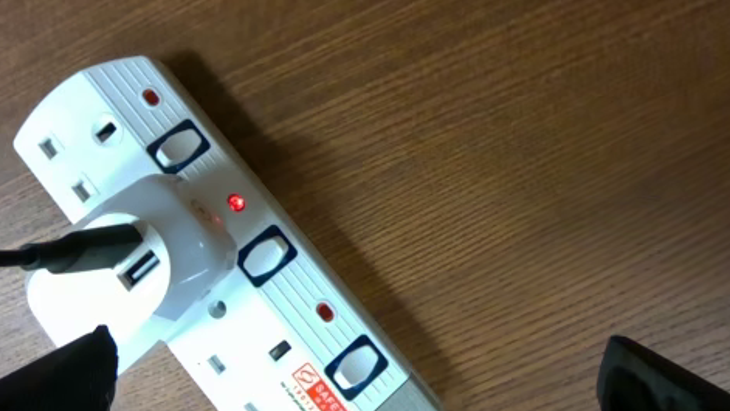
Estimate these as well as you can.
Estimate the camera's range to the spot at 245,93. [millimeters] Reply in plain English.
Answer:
The spot at 245,93 has a depth from the camera of 213 millimeters.
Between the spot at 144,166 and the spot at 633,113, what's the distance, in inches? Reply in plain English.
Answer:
Measured in 3D, the distance from the spot at 144,166 to the spot at 633,113 is 7.6 inches.
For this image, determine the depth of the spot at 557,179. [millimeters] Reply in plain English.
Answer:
From where the picture was taken, the spot at 557,179 is about 203 millimeters away.
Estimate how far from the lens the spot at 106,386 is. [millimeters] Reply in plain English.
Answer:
The camera sees the spot at 106,386 at a depth of 93 millimeters.
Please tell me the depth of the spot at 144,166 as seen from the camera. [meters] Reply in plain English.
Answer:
The distance between the lens and the spot at 144,166 is 0.193 meters.
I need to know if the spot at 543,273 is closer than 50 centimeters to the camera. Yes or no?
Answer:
yes
